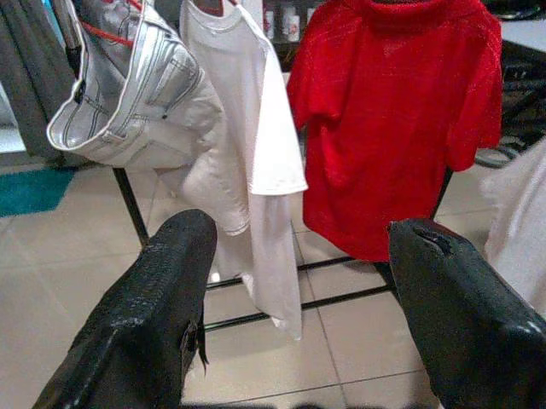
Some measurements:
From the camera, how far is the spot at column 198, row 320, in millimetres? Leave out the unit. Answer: 86
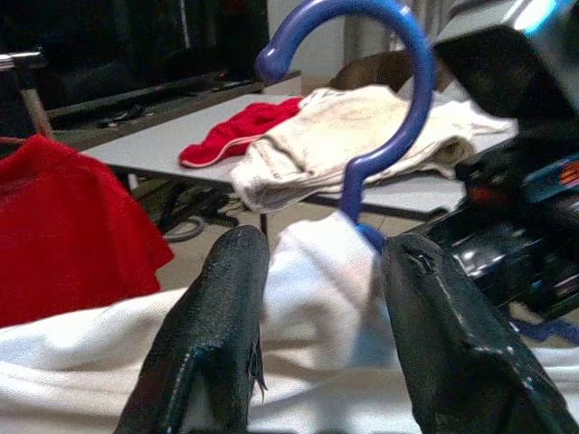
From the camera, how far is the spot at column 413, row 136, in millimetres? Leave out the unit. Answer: 113
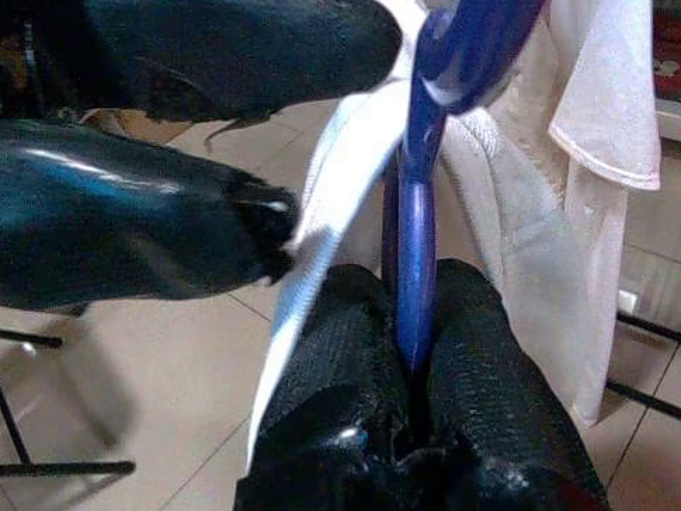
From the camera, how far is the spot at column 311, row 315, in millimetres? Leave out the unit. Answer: 77
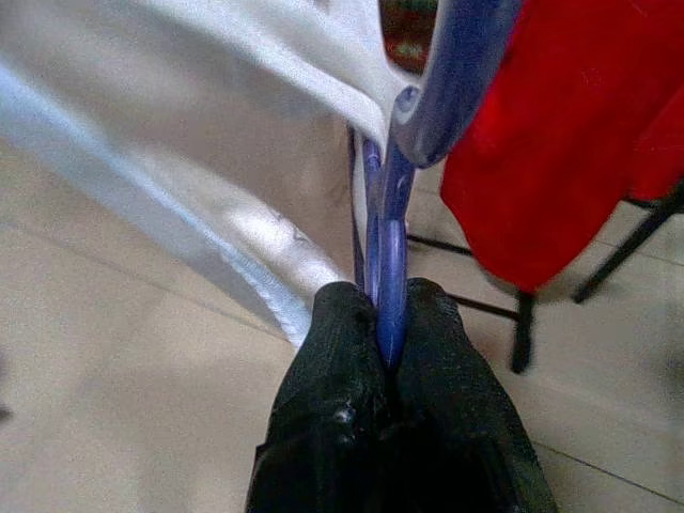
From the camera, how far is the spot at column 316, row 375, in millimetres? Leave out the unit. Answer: 64
